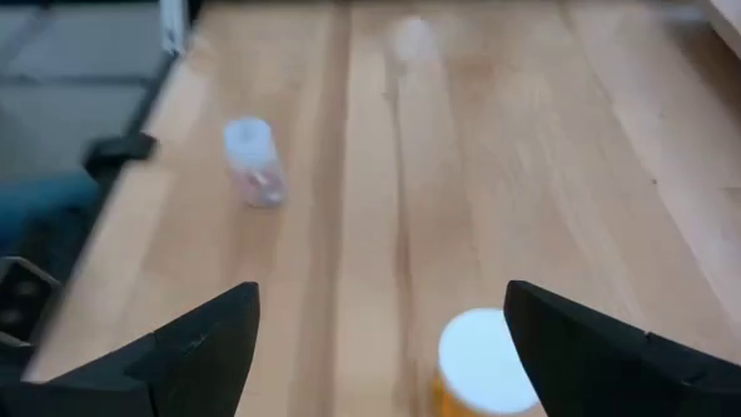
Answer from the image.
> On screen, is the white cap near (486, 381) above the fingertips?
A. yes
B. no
B
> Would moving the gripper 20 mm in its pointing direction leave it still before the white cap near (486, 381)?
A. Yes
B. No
A
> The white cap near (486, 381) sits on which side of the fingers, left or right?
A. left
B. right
B
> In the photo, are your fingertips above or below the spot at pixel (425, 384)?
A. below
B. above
B
